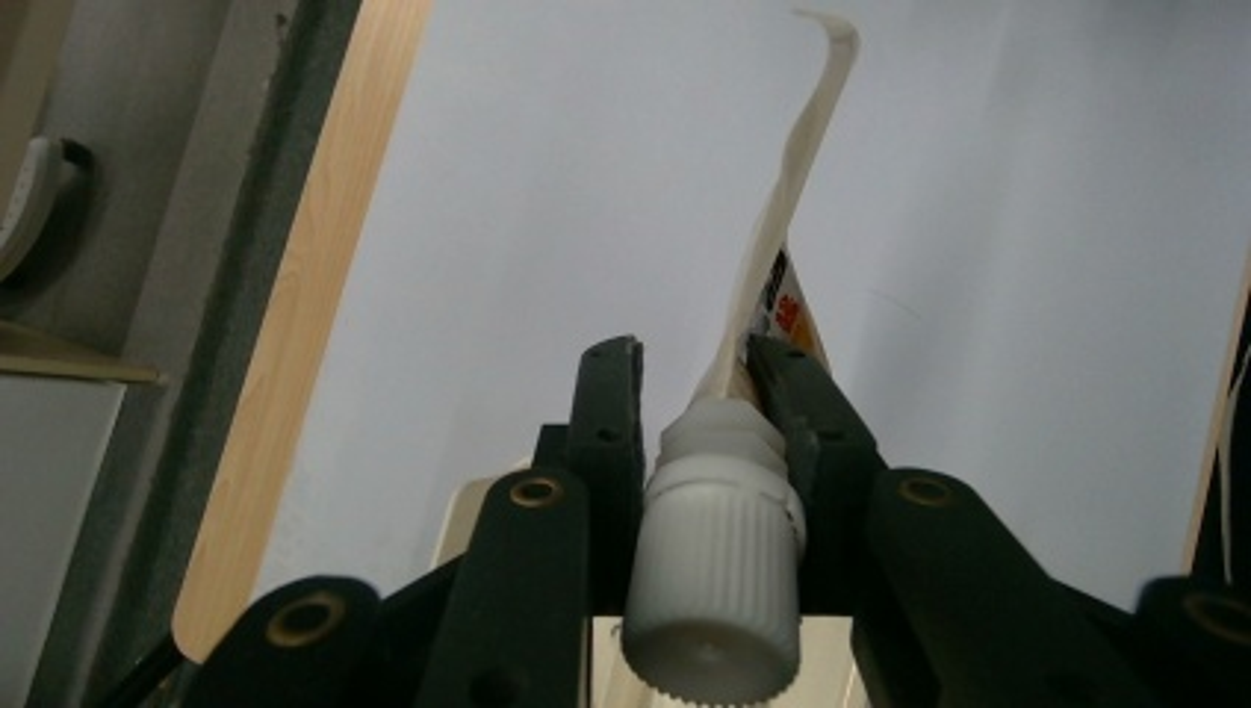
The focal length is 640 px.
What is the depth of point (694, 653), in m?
0.070
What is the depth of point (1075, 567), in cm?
29.4
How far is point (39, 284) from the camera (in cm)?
153.8
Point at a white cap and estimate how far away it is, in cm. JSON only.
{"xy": [709, 638], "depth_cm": 6.9}
